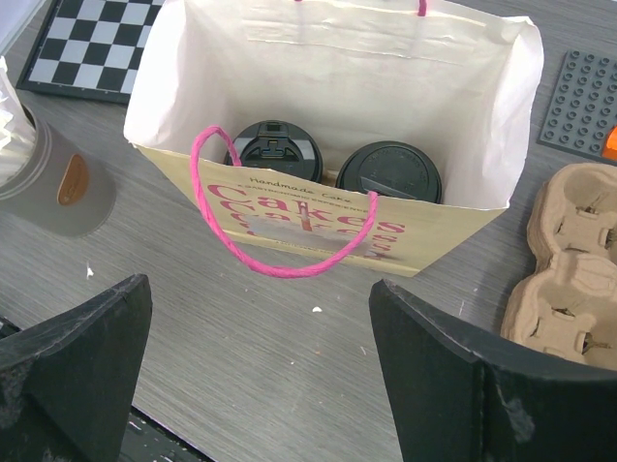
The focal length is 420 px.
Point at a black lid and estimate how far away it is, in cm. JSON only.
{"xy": [388, 169], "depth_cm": 36.1}
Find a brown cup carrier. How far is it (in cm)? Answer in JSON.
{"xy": [602, 220], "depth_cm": 41.3}
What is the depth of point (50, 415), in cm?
8.1
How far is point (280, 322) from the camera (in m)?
0.468
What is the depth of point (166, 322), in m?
0.486
